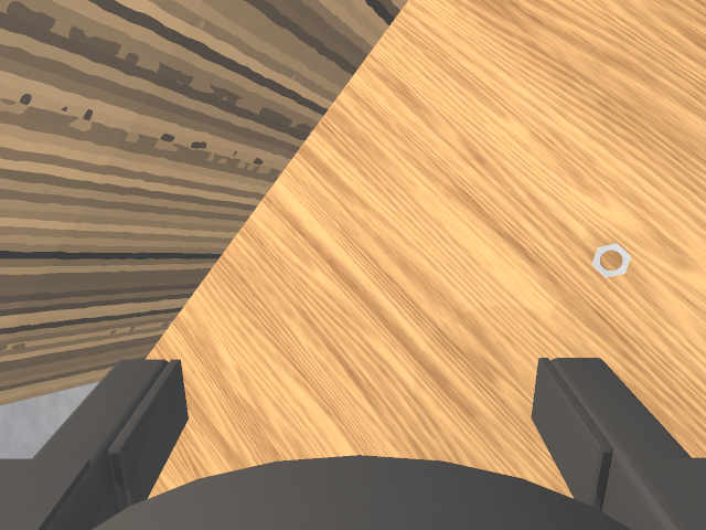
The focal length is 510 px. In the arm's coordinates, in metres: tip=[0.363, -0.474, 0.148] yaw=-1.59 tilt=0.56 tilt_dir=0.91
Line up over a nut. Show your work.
Nut: at (614, 272)
Going straight down, the gripper lands at: (486, 322)
Error right in the image ≈ 0.055 m
Error up in the image ≈ 0.024 m
Image right, in the arm's axes = (cos(yaw), sin(yaw)) = (cos(-1.59), sin(-1.59)) = (-0.019, -1.000)
Image up, in the arm's axes = (-sin(yaw), cos(yaw)) = (1.000, -0.019)
Move = error right · image right + error up · image up = 0.055 · (-0.019, -1.000) + 0.024 · (1.000, -0.019) = (0.023, -0.055) m
New position = tip + move = (0.363, -0.474) + (0.023, -0.055) = (0.386, -0.529) m
Length of the move = √(0.023² + (-0.055)²) = 0.060 m
Lined up before moving (within 0.02 m)? 0.060 ≥ 0.02, so no
